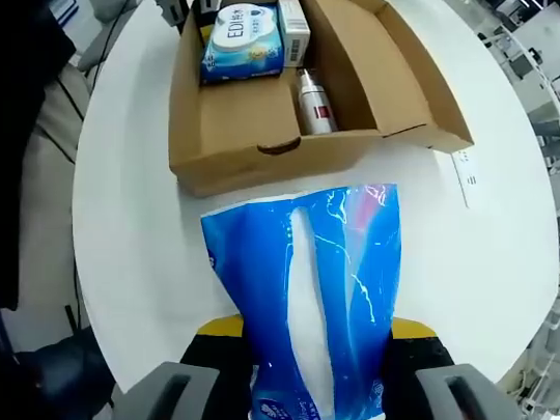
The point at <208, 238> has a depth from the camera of 3.6 inches.
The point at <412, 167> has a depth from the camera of 9.4 inches.
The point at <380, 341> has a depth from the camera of 2.8 inches.
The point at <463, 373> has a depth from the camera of 1.5 inches.
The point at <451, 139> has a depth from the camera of 5.8 inches.
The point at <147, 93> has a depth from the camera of 9.3 inches.
